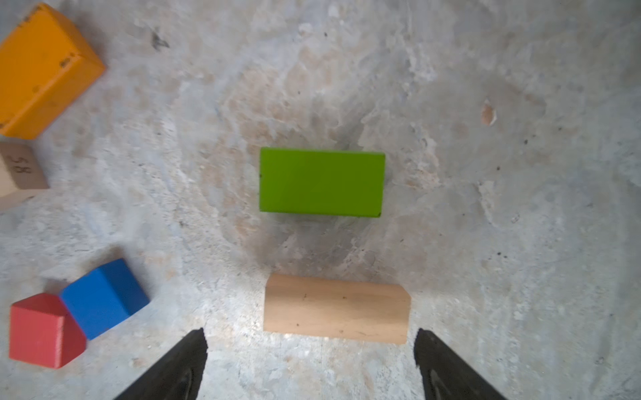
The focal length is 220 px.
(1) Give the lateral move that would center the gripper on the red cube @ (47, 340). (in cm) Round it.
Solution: Left by 14cm
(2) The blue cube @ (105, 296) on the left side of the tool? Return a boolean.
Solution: True
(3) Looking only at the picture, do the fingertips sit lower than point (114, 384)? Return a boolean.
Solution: False
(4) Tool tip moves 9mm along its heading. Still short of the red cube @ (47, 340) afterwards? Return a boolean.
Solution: True
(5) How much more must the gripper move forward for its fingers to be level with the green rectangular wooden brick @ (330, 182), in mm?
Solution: 42mm
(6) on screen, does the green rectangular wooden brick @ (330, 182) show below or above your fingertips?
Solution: Above
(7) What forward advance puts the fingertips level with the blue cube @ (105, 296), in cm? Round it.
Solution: 3cm
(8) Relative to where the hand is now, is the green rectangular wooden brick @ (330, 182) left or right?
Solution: Right
